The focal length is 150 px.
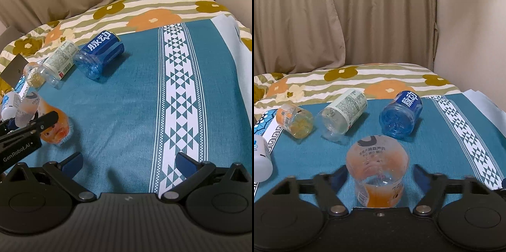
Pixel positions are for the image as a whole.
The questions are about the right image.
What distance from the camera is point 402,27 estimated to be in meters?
1.079

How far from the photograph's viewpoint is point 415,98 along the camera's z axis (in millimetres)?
272

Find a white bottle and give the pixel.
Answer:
(255, 158)

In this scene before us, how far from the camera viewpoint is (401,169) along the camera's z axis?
120 millimetres

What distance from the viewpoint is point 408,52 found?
1.246 meters

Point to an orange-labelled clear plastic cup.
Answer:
(377, 170)

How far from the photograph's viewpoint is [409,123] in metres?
0.243

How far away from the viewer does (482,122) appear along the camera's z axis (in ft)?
1.007

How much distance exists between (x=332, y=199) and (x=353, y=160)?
0.056 metres

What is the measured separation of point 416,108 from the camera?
263mm

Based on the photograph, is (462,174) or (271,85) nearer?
(462,174)

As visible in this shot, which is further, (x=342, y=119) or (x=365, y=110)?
(x=365, y=110)

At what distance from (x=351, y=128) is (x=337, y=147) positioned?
52 millimetres

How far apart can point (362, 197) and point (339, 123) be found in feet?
0.510

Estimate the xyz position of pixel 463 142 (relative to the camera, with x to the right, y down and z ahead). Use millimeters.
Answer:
(172, 31, 261)

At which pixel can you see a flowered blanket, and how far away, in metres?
[364, 79], 0.918 metres

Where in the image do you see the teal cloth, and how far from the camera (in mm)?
[432, 139], 270 mm

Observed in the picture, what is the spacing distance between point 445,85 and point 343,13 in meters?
1.022

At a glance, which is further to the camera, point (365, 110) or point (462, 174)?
point (365, 110)

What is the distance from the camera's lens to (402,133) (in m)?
0.258

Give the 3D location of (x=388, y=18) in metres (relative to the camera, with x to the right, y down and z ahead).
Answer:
(0.069, -0.963, 1.027)
